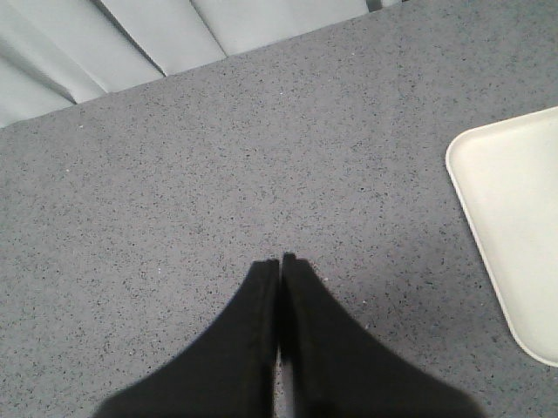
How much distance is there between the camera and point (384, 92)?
1.592 feet

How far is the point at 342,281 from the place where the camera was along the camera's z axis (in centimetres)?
40.7

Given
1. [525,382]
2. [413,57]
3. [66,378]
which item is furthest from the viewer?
[413,57]

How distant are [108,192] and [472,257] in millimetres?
412

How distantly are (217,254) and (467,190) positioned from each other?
0.258 metres

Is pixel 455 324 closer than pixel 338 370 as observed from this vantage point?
No

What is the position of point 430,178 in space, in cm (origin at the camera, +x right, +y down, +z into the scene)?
(15.0, -1.2, 42.7)

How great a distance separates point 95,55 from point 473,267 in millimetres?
490

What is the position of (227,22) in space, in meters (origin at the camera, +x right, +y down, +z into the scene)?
(-0.065, -0.209, 0.535)

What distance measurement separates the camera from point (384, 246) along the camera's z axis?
0.411 metres

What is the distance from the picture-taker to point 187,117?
54.8cm

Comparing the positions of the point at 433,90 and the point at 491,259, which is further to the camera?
the point at 433,90

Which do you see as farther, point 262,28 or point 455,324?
point 262,28

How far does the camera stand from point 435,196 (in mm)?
418

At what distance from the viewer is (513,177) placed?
0.403 m

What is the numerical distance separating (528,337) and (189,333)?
0.299m

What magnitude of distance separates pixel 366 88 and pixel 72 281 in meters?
0.400

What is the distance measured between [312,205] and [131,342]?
232mm

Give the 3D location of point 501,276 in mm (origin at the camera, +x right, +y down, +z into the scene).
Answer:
(191, 75, 370)

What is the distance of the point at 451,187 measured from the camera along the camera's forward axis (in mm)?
418

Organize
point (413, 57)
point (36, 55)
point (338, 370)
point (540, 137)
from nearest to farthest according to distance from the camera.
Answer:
point (338, 370) → point (540, 137) → point (413, 57) → point (36, 55)

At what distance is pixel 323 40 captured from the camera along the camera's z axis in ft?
1.785

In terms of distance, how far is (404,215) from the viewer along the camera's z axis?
418 millimetres
